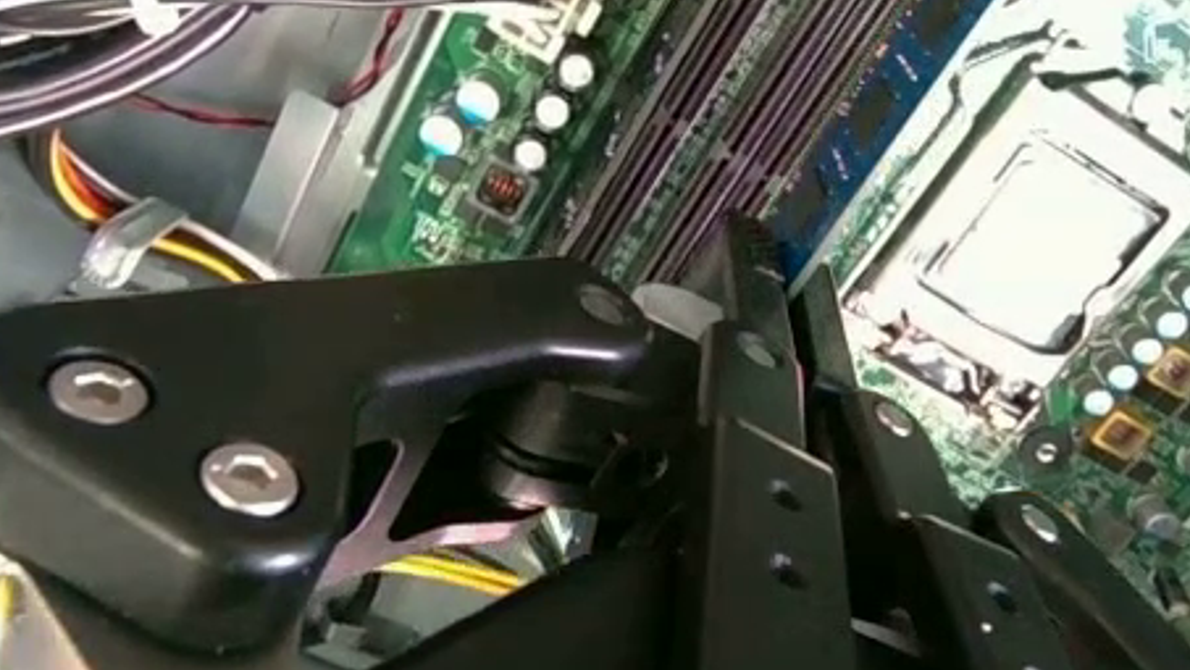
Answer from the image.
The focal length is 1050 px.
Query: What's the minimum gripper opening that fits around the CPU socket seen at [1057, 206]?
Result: around 6 centimetres
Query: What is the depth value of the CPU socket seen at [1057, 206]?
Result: around 20 centimetres
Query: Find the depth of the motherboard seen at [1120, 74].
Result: around 19 centimetres
